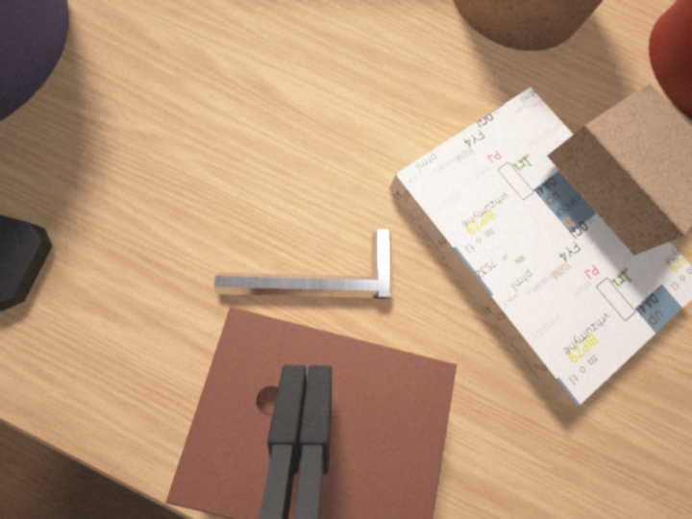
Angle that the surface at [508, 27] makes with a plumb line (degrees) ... 2
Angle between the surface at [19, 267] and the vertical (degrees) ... 78
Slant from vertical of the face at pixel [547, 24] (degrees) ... 2
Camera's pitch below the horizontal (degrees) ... 75
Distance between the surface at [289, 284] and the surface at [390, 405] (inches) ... 2.3
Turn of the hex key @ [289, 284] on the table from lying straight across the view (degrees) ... 1
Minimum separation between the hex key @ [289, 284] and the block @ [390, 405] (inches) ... 0.3
